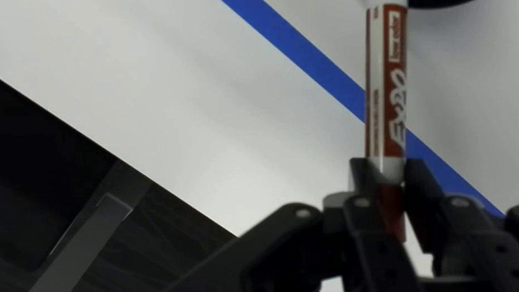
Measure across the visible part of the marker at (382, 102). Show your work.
True size ≈ 1.6 cm
Edge pixels: (365, 102), (406, 102)
Apparent size = 406 − 365 = 41 px
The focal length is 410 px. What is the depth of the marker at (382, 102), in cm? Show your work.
Distance = focal length × true size / apparent size = 410 × 1.6 / 41 = 16.0 cm
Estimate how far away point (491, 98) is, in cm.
31.4
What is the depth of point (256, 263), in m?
0.10
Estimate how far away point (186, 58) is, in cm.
34.9
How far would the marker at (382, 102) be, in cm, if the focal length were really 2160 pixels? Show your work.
Distance = focal length × true size / apparent size = 2160 × 1.6 / 41 = 84.3 cm
